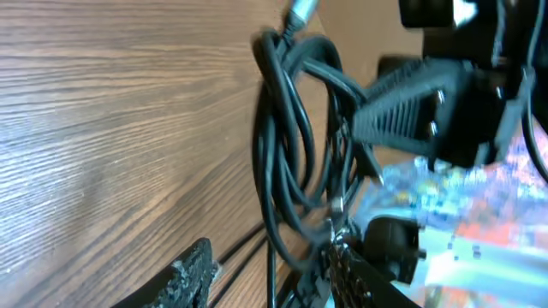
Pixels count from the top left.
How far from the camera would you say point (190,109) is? 360 millimetres
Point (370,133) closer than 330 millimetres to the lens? yes
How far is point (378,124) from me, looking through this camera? 169 millimetres
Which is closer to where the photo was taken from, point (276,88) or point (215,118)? point (276,88)
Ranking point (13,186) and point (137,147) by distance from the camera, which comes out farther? point (137,147)
